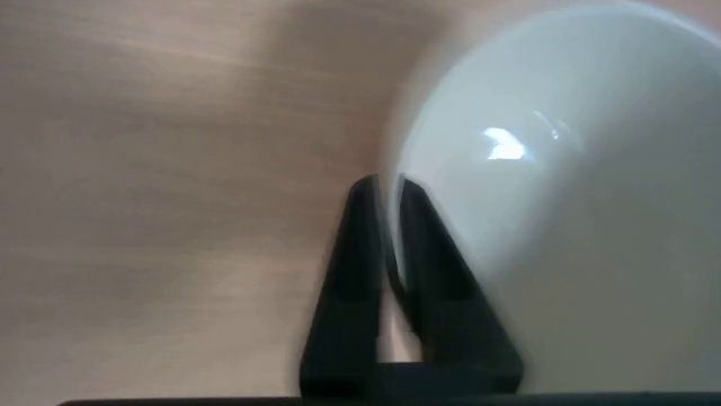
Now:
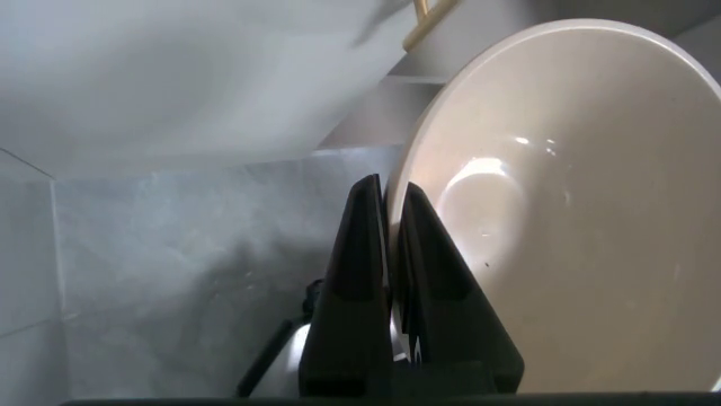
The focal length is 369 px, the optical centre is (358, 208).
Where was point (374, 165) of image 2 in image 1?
hidden
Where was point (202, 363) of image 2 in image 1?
out of view
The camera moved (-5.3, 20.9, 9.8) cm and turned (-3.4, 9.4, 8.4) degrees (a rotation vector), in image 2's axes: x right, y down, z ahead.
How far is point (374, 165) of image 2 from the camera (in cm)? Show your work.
Match in image 1: hidden, so can't triangulate
Estimated depth ≈ 92.1 cm
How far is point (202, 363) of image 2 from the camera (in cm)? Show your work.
Match in image 1: out of view, so can't triangulate
Estimated depth ≈ 72.6 cm
